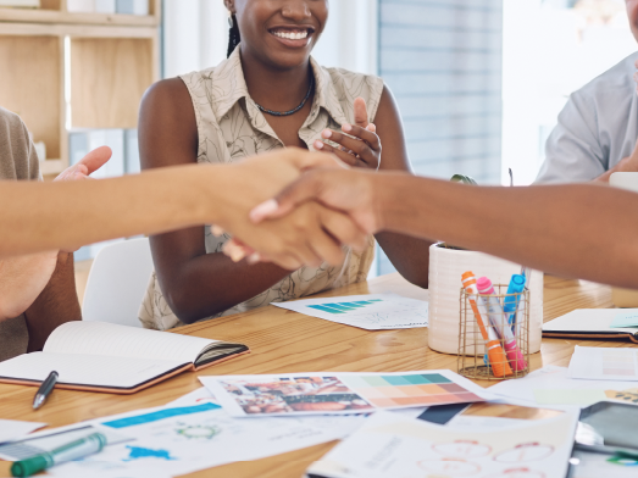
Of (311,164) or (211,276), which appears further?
(211,276)

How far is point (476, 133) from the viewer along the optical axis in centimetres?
447

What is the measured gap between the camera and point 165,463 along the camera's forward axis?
3.82 feet

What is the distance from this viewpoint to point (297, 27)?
8.30 ft

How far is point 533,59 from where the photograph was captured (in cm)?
433

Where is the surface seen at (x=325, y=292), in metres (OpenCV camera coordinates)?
(0.01, 0.11, 2.30)

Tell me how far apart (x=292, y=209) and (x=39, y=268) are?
630 mm

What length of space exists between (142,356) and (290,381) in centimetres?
24

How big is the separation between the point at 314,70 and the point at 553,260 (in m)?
1.47

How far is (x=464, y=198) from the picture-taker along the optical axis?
1301 mm

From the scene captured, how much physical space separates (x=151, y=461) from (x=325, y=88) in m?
1.53

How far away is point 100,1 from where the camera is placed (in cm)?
330

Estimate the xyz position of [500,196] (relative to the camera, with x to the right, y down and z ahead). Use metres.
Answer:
(0.21, -0.05, 1.29)

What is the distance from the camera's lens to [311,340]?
5.85 feet

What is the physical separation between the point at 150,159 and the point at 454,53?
2.26 metres

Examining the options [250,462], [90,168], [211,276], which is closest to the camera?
[250,462]

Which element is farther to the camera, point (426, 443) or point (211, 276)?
point (211, 276)

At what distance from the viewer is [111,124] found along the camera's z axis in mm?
3607

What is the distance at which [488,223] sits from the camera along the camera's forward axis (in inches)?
50.1

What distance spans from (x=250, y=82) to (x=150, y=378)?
1209mm

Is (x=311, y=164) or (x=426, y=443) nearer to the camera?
(x=426, y=443)

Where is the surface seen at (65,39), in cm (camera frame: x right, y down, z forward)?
(-75, -59, 330)

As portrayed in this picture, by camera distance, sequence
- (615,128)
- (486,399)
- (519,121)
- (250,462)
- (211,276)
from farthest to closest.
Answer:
(519,121) > (615,128) > (211,276) > (486,399) > (250,462)
